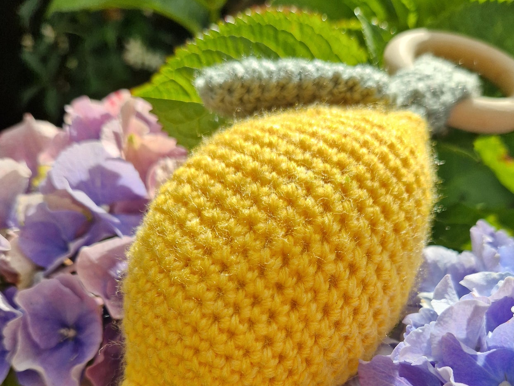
**Question:** Please report the distance between the lens and the green knitted strap. Use millimeters. Number only.
**Answer:** 273

**Question:** Which one's nearer, the wooden teething ring near (479, 64) or the spot at pixel (314, 326)?
**Answer:** spot at pixel (314, 326)

**Question:** what depth is the spot at pixel (297, 256) at
Use millimeters. Number only.
**Answer:** 235

**Question:** how far the spot at pixel (297, 256) from the wooden teething ring near (479, 64)
Use millimeters. Number only.
**Answer:** 138

